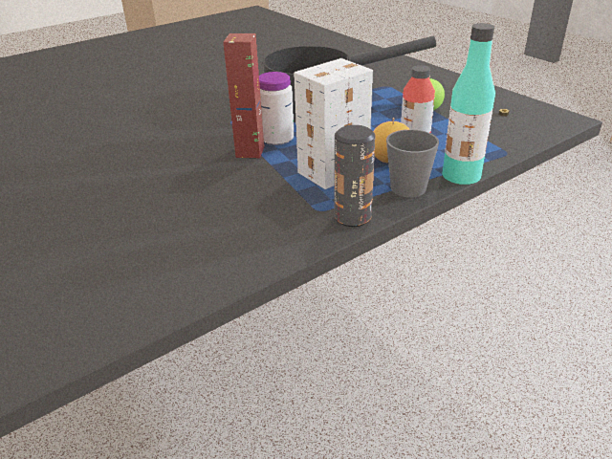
1. Guess how far the surface at (487, 217) is from the lens. Give it in cm.
223.0 centimeters.
2. quick check: the cup at (410, 163) or the bottle at (418, 100) closer to cam?
The cup.
3. From the camera's point of view, which is nearer: the jar at (276, 108) or the can at (353, 175)?
The can.
4. Tell me the distance from the camera to the surface at (406, 50). Give it in cm.
109.6 centimeters.
5. What's the range from the camera to the surface at (250, 106) in cm?
91.8 centimeters.
6. depth from camera for the surface at (176, 300)
Give it in cm.
68.0 centimeters.
7. Measure the can at (353, 175) to the bottle at (418, 100), straight line. Give it in cm.
28.9 centimeters.
8. Which of the two, the surface at (327, 119) or the surface at (231, 373), is further from the camera?
The surface at (231, 373).
